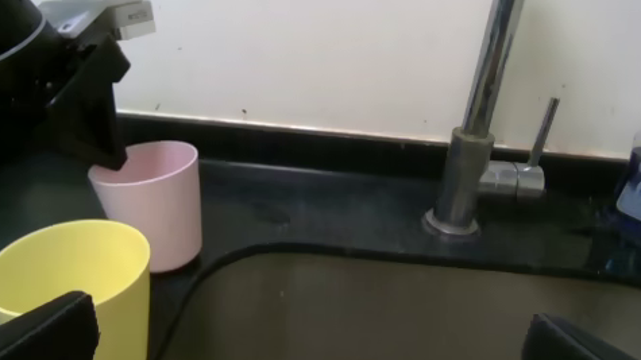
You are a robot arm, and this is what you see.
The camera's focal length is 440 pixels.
quick check: the spot at [29, 279] or the faucet at pixel [487, 100] closer to cam?
The spot at [29, 279]
Along the viewing direction, how far away is the yellow cup at pixel [120, 329]?
21.8 centimetres
How far is the spot at [288, 336] from me, looking through this camera?
41.5 centimetres
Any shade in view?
Nope
what depth is the pink cup at pixel [149, 200] at
29.1 centimetres
